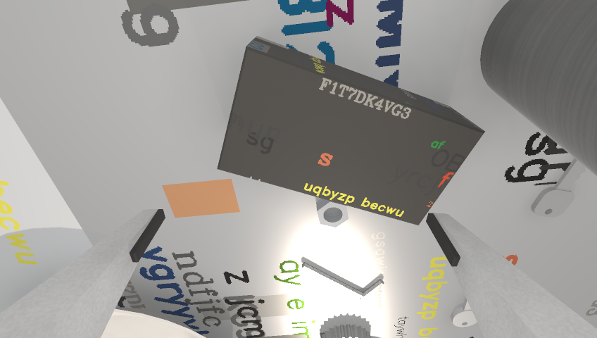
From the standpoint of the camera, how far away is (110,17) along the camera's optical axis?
12.0 centimetres

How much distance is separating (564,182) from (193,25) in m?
0.202

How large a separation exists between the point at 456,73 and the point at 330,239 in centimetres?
11.2

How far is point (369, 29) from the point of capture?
123mm

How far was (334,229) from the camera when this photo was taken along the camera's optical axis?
0.583 feet

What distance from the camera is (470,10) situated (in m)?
0.119

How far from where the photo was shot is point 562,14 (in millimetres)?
85

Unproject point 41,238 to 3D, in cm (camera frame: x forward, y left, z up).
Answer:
(18.0, 15.7, -4.2)

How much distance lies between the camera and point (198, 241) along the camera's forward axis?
182mm

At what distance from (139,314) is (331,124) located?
166 millimetres

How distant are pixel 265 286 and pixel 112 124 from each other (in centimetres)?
13.7

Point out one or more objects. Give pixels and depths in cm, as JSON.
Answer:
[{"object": "box", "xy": [341, 134], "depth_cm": 11.2}, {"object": "nut", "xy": [331, 217], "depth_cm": 16.8}, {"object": "hex key", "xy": [342, 284], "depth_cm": 19.8}]

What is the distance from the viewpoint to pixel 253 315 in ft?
0.720

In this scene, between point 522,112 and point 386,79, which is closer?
point 522,112

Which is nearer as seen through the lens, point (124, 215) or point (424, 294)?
point (124, 215)

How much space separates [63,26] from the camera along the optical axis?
0.121 m

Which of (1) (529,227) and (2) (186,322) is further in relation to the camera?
(2) (186,322)

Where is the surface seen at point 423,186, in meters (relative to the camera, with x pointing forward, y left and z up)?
(0.124, -0.053, -0.007)
